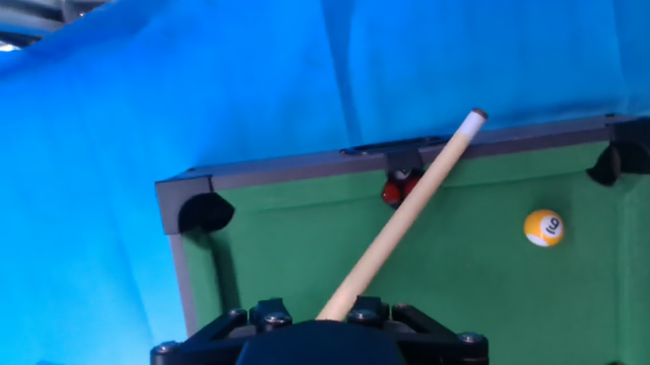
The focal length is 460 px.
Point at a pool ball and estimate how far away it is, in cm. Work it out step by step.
Position in the image: (544, 228)
Edges: (543, 209), (543, 245)
Apparent size = 245 − 209 = 36 px
True size ≈ 2.5 cm
Distance = focal length × true size / apparent size = 460 × 2.5 / 36 = 31.9 cm
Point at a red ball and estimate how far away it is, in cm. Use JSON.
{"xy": [395, 190], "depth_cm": 36.0}
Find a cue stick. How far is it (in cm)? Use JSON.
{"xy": [400, 219], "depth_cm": 30.8}
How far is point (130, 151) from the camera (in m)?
0.389
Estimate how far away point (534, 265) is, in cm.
34.3
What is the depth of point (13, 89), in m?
0.381
